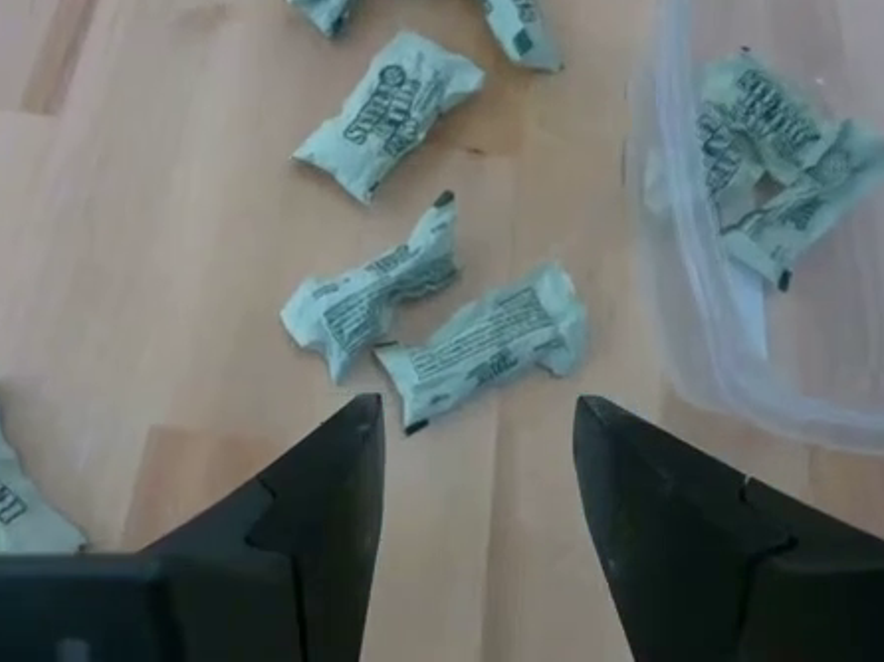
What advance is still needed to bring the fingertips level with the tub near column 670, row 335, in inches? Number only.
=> 3
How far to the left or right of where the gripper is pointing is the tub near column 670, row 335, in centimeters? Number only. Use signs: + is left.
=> -6
